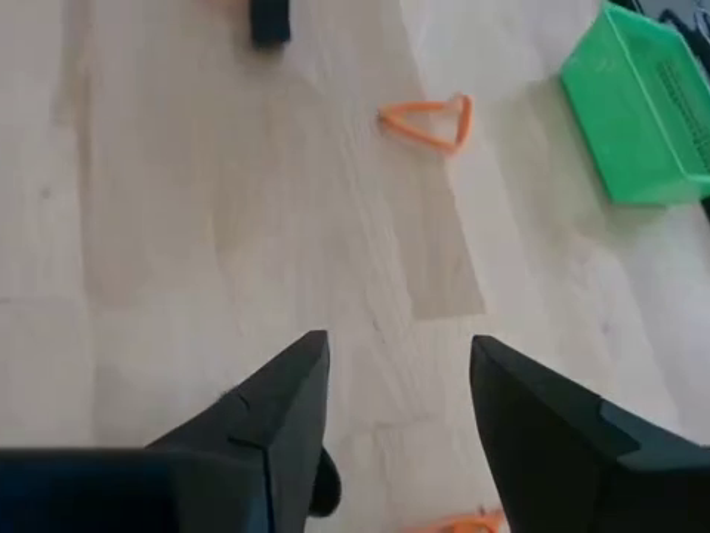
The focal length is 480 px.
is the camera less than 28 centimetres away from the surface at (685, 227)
No.
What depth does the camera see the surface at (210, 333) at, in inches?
The surface at (210, 333) sits about 7.4 inches away.
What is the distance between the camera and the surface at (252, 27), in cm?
24.2 centimetres or so.
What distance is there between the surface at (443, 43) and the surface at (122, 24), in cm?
Around 21.1 centimetres, point to point.
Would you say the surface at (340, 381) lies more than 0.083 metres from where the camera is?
Yes.
